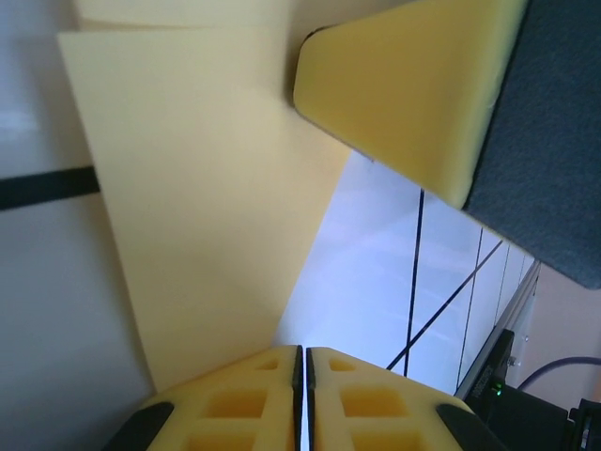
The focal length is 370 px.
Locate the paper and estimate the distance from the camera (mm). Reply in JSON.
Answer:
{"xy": [207, 188], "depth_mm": 69}

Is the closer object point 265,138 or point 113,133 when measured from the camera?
point 113,133

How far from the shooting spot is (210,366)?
79mm

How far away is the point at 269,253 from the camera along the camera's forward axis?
3.36 inches

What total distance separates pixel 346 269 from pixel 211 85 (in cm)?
6.9

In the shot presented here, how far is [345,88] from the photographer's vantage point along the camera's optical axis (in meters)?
0.07

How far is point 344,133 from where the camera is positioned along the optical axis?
0.07 m

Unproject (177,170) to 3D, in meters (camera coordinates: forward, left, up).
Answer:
(0.063, 0.021, 0.010)

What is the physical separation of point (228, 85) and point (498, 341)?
39.9 cm

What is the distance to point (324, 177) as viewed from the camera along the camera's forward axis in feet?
0.31

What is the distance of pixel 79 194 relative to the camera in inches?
2.06

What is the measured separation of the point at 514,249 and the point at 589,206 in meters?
0.33

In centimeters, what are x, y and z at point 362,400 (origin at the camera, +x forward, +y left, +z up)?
(7.2, -1.2, -3.3)

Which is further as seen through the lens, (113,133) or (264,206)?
(264,206)

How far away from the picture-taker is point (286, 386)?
7.0cm

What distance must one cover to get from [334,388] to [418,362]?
0.453ft

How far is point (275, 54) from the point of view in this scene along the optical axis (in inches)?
2.92

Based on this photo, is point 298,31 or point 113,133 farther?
point 298,31
